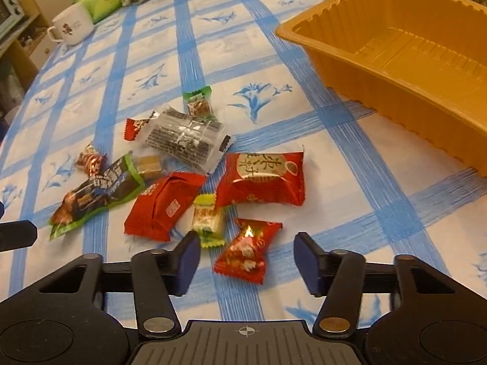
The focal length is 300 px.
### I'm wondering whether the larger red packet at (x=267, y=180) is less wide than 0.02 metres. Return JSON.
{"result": false}

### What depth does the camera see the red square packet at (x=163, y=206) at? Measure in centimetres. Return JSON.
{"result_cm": 21.6}

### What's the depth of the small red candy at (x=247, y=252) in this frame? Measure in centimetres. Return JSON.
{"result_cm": 18.2}

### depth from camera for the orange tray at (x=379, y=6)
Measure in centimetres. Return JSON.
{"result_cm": 30.5}

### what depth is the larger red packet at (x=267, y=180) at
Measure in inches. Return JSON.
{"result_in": 8.0}

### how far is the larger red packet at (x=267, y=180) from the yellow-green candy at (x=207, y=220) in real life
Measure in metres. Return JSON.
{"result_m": 0.052}

